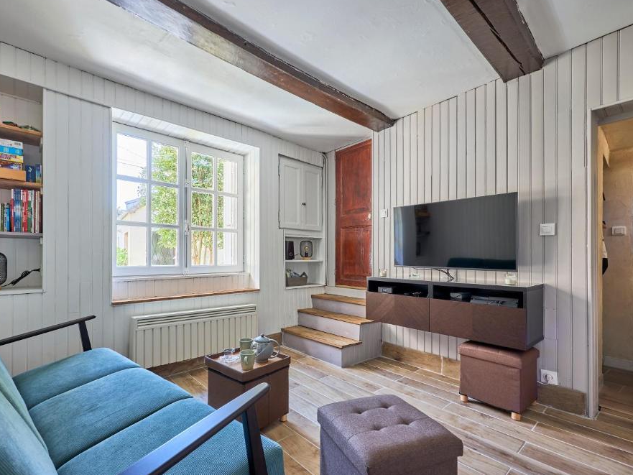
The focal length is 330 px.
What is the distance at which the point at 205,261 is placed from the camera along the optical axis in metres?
3.64

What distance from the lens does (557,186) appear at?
2547 millimetres

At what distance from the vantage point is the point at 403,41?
234 centimetres

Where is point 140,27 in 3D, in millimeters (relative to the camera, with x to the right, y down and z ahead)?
(-1153, -1369, 2097)

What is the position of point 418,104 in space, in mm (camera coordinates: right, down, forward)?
(992, -1305, 3297)

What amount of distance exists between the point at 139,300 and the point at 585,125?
3.76m

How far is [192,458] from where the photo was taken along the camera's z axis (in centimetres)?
108

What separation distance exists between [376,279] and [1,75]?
134 inches

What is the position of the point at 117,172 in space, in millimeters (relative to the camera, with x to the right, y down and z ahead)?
(-1870, -613, 3008)

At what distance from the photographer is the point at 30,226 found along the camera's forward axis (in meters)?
2.37

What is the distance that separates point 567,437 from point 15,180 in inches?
160

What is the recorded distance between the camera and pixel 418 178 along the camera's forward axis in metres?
3.43

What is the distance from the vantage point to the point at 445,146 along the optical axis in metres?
3.20

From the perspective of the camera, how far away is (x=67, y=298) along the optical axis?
251cm

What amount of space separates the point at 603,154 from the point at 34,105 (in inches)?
197

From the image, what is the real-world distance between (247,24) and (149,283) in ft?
7.88

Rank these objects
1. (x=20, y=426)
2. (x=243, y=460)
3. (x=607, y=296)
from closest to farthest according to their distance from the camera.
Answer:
(x=20, y=426), (x=243, y=460), (x=607, y=296)

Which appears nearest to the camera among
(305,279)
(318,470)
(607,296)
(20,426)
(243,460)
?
(20,426)

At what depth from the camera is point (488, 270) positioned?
9.14 ft

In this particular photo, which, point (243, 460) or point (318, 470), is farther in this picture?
point (318, 470)

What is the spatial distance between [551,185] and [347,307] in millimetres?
2324

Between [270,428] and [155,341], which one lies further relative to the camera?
[155,341]

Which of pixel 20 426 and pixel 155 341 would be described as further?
pixel 155 341
